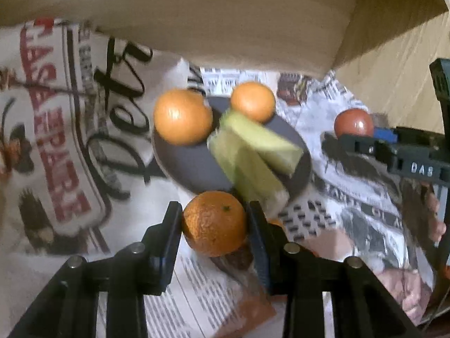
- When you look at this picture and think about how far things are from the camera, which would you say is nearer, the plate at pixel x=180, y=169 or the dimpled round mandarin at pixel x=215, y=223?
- the dimpled round mandarin
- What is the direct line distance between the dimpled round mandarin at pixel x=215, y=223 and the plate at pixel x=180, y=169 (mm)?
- approximately 121 mm
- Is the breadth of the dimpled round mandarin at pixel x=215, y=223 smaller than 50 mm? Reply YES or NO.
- YES
